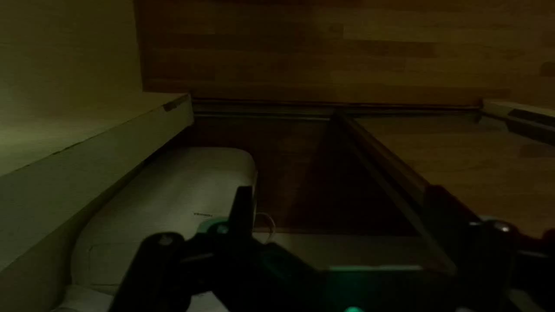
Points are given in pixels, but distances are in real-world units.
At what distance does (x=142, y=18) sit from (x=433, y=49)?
0.959 metres

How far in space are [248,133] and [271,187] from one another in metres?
0.235

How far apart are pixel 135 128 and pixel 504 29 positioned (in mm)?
1145

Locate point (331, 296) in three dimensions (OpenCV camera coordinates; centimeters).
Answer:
(1.2, 3.3, 7.5)

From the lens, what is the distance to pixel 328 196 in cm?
124.6

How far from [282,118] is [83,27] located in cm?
63.4

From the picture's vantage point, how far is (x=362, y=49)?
1.054 metres

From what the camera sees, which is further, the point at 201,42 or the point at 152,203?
the point at 201,42

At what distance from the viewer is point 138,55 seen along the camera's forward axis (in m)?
1.079

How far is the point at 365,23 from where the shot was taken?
1.026 meters

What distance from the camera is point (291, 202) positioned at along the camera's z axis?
125.8 cm

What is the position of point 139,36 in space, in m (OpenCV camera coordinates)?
(-0.463, -0.402, 1.053)

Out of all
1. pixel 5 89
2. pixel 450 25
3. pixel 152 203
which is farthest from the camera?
pixel 450 25

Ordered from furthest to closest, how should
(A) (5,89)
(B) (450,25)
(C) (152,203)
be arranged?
1. (B) (450,25)
2. (C) (152,203)
3. (A) (5,89)

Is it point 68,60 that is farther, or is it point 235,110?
point 235,110

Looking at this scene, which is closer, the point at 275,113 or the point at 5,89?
the point at 5,89

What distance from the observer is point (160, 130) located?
730 mm

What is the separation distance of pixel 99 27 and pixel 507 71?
128.0 cm

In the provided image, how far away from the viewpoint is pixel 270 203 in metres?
1.261

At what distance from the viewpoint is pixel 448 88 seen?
1.099m

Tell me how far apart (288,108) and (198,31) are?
391mm

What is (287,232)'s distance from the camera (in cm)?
130.2

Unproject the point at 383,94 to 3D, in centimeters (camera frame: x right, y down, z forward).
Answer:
(36.2, -22.1, 110.7)
